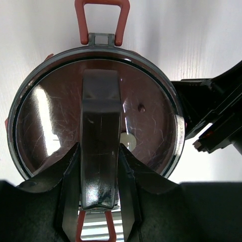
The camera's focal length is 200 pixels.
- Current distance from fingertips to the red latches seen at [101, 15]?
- 22.0 cm
